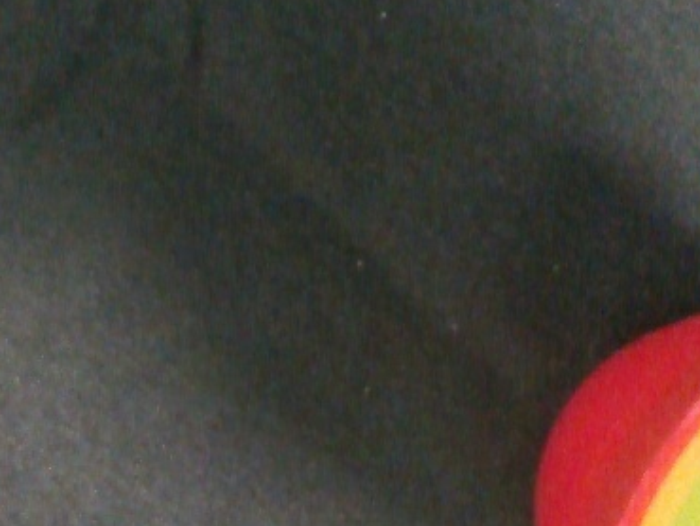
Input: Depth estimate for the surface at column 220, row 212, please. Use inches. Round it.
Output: 7 in.
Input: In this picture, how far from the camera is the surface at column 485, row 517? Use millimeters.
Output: 179 mm.
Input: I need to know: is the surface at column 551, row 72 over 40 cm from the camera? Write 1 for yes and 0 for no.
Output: 0
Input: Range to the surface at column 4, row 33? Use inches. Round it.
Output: 7 in.
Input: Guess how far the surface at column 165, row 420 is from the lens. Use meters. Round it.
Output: 0.18 m.
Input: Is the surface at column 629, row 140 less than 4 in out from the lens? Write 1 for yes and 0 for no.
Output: 0
